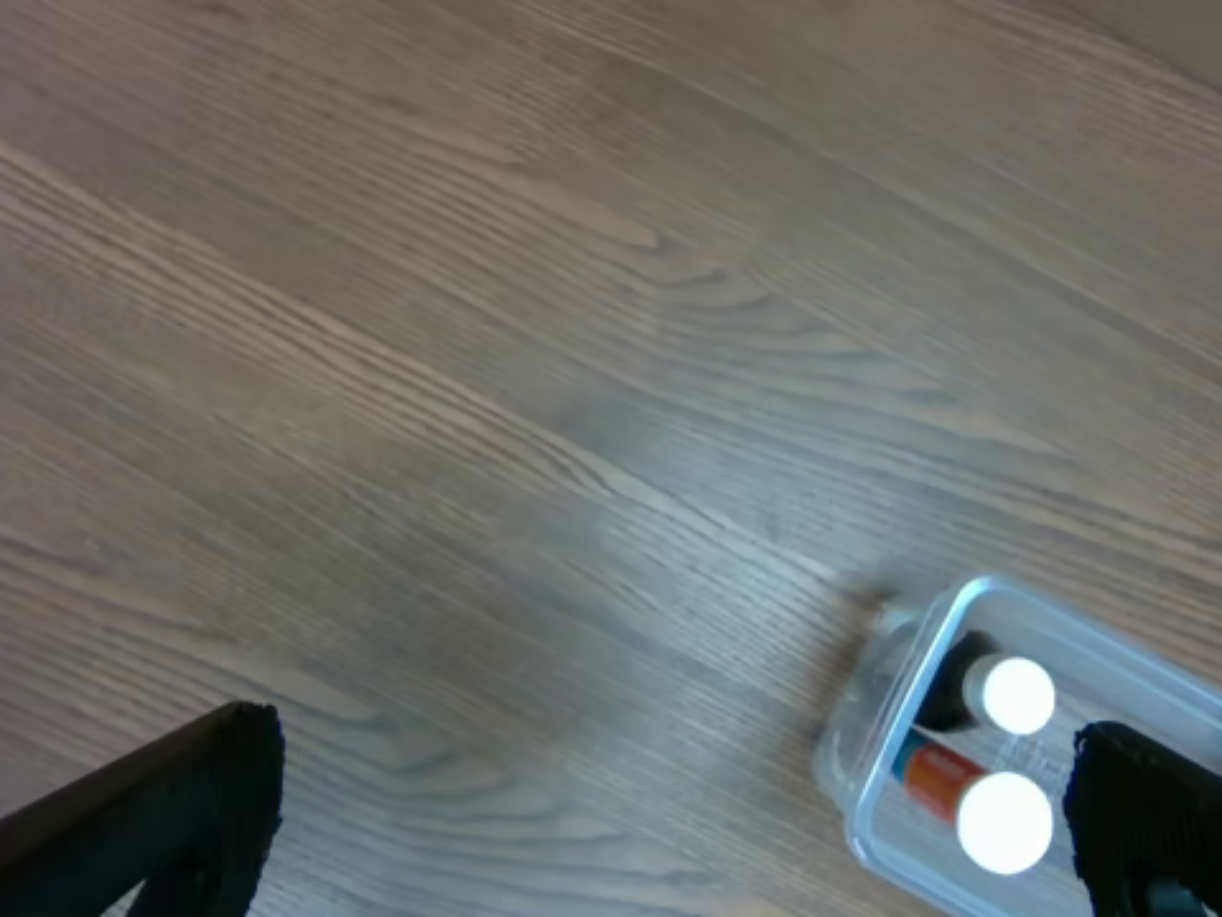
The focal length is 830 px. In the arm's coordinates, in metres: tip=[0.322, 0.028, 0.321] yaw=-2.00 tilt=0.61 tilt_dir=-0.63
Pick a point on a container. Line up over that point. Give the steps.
Container: pixel (1118, 686)
Going straight down, the gripper lands at: (577, 614)
Error right in the picture: about 0.293 m
Error up in the picture: about -0.037 m
Picture right, in the arm's axes = (cos(yaw), sin(yaw)) = (cos(-2.00), sin(-2.00)) = (-0.416, -0.909)
Picture up, in the arm's axes = (-sin(yaw), cos(yaw)) = (0.909, -0.416)
Move = error right * picture right + error up * picture up = 0.293 * (-0.416, -0.909) + (-0.037) * (0.909, -0.416) = (-0.156, -0.251) m
Goal = tip + move = (0.322, 0.028) + (-0.156, -0.251) = (0.166, -0.223) m
Length of the move = sqrt((-0.156)^2 + (-0.251)^2) = 0.296 m
Lined up to begin with (within 0.02 m)? 0.296 >= 0.02, so no
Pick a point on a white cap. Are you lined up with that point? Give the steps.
White cap: pixel (1006, 813)
Going straight down, the gripper lands at: (577, 614)
Error right in the picture: about 0.149 m
Error up in the picture: about -0.064 m
Picture right, in the arm's axes = (cos(yaw), sin(yaw)) = (cos(-2.00), sin(-2.00)) = (-0.416, -0.909)
Picture up, in the arm's axes = (-sin(yaw), cos(yaw)) = (0.909, -0.416)
Move = error right * picture right + error up * picture up = 0.149 * (-0.416, -0.909) + (-0.064) * (0.909, -0.416) = (-0.120, -0.109) m
Goal = tip + move = (0.322, 0.028) + (-0.120, -0.109) = (0.202, -0.081) m
Length of the move = sqrt((-0.120)^2 + (-0.109)^2) = 0.162 m
Lined up (within 0.02 m)? 0.162 >= 0.02, so no
